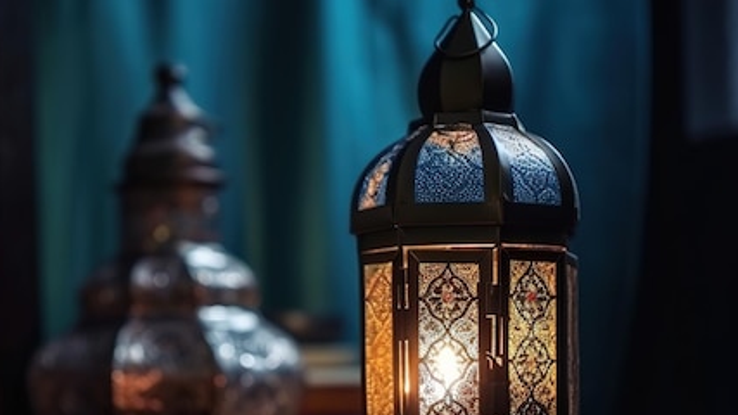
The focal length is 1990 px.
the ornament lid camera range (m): 1.33
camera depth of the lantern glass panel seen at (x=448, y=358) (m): 0.97
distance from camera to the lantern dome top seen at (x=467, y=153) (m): 0.97
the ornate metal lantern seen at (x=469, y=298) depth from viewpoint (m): 0.97
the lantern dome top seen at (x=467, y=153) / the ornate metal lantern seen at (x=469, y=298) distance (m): 0.07
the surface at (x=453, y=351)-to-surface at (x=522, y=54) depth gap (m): 0.51
